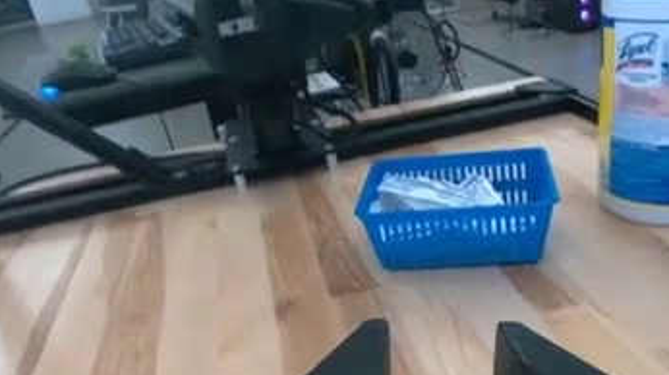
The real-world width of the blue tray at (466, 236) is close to 14.3 centimetres.
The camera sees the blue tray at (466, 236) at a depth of 47.1 centimetres.
